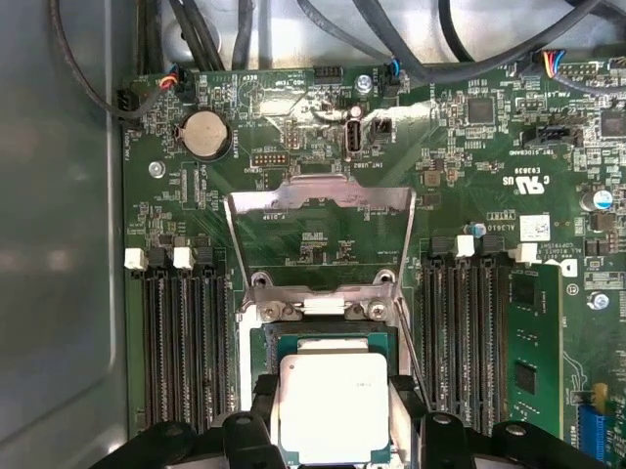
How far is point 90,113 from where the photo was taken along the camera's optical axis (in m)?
0.158

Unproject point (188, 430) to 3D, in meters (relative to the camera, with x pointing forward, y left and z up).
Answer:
(0.105, 0.033, -0.052)

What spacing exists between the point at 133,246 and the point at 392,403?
0.425 feet

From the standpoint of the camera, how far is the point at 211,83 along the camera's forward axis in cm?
17.6

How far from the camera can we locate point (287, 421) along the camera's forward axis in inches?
6.03

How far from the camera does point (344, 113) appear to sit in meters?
0.174

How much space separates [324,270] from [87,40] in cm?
13.6

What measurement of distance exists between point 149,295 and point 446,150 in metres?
0.147

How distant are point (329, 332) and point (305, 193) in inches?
2.40

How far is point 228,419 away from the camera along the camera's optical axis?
11.1 centimetres

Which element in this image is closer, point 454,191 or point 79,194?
point 79,194

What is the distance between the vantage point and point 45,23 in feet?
0.437

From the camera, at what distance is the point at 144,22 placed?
19.0 centimetres

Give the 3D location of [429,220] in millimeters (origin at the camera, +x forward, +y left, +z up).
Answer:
(172, -53, 8)

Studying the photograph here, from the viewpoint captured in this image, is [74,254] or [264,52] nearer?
[74,254]

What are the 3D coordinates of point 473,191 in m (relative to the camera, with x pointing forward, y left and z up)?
(0.171, -0.072, 0.021)

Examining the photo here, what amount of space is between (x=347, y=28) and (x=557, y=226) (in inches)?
5.26

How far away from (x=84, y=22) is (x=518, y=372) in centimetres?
22.4

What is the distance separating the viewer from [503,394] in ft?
0.542

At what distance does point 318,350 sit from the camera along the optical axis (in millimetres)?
158

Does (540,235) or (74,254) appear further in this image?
(540,235)
